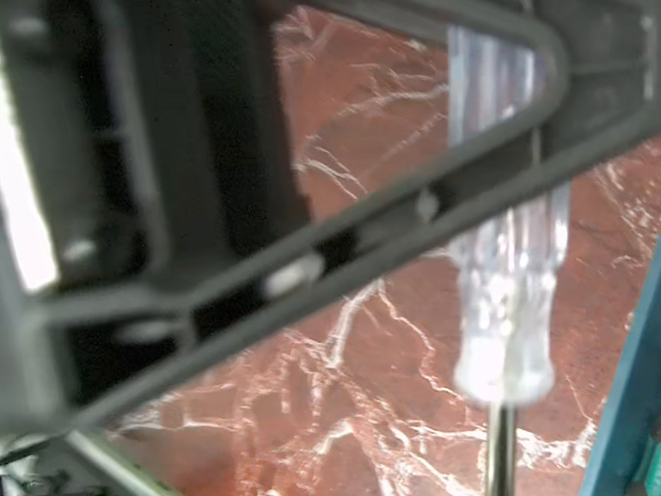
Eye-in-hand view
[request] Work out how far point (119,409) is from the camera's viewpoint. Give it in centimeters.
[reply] 7.0
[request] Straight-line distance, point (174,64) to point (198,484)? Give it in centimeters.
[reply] 39.4
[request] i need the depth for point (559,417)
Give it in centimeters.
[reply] 27.8
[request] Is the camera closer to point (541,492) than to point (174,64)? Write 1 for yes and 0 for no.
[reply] 0
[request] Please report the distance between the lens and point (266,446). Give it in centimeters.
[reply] 39.4
